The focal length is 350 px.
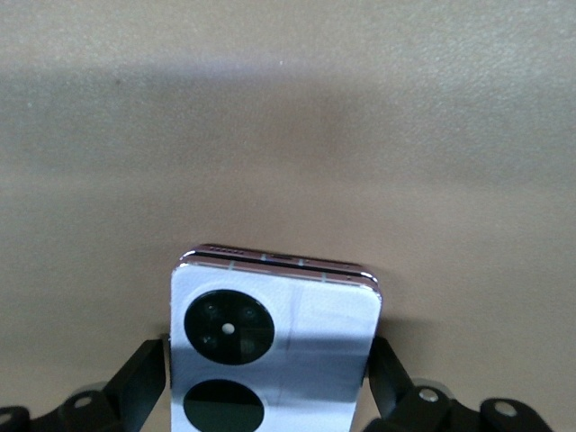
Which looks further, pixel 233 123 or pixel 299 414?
pixel 299 414

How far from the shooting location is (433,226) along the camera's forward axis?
0.128 meters

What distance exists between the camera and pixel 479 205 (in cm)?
12.5

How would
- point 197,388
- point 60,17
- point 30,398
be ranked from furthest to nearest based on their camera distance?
point 30,398, point 197,388, point 60,17

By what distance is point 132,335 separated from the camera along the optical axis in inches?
5.97

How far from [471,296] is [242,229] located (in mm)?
94

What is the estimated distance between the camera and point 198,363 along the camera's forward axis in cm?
13.5

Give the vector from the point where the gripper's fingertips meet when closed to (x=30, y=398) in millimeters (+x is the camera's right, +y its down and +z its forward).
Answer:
(-116, 28, 4)

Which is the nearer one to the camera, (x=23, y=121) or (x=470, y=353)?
(x=23, y=121)

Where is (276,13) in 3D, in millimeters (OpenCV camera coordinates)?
(-4, -63, 107)

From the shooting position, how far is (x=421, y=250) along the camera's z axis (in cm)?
13.2

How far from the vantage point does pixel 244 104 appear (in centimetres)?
11.7

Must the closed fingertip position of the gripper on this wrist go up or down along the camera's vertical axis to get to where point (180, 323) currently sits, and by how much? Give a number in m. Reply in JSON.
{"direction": "up", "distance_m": 0.020}

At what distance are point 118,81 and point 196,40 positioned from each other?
3.0cm

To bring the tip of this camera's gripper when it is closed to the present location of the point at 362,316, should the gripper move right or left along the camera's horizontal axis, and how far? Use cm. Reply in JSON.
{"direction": "right", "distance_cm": 3.6}

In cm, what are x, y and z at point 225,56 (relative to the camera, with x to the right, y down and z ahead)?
(-2.1, -5.2, 11.2)

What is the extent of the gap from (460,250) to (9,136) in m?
0.171

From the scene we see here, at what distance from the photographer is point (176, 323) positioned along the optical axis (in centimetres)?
12.9

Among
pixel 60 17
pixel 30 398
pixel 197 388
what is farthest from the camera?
pixel 30 398

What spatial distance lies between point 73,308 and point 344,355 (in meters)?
0.117

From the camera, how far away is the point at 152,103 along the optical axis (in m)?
0.118

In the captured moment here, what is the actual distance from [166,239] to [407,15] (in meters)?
0.114

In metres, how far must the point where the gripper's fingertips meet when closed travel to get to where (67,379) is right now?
0.097

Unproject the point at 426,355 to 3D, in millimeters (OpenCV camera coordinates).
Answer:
(58, 59, 148)

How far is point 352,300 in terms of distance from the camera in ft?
0.402

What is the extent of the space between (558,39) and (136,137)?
0.140 metres
